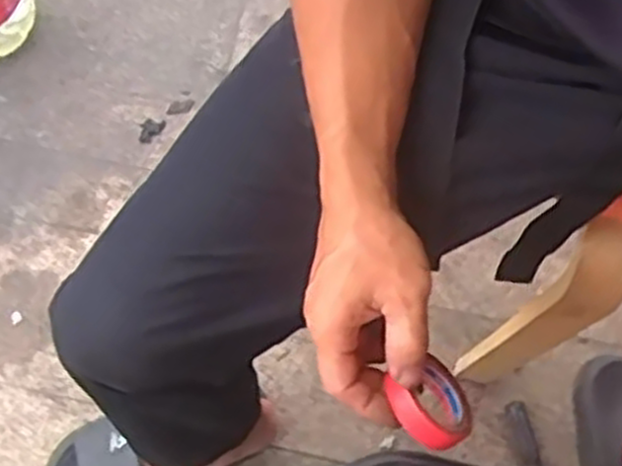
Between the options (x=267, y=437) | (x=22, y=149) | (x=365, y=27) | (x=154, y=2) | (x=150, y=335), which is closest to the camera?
(x=365, y=27)

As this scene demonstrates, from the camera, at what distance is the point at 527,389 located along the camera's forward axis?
0.97 metres

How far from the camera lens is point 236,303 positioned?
19.89 inches

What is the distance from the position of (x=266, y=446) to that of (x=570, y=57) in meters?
0.59

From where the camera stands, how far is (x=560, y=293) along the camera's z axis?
2.019ft

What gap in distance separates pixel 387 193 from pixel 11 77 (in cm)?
73.6

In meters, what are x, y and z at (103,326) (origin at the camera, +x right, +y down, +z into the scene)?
(-0.132, 0.058, 0.509)

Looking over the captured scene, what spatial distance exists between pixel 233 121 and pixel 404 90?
0.389ft

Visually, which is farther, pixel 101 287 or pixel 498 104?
pixel 101 287

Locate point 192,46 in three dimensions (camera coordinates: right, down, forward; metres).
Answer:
(-0.164, -0.257, 1.073)

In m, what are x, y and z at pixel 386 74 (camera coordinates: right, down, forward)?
(0.043, -0.090, 0.444)

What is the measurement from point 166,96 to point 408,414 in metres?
0.69

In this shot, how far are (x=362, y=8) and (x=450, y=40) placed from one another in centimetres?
5.9

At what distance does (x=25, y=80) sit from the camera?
101.6 cm

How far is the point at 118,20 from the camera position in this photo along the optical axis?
1082 millimetres

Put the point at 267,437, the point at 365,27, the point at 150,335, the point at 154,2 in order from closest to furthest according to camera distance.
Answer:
the point at 365,27 < the point at 150,335 < the point at 267,437 < the point at 154,2

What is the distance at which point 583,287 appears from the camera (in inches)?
23.83

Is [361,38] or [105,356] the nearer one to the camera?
[361,38]

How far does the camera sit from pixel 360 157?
0.45 metres

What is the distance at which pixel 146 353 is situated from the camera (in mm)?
505

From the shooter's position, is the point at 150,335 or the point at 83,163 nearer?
the point at 150,335

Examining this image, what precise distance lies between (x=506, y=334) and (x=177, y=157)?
378 millimetres

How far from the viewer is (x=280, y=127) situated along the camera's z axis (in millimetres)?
497
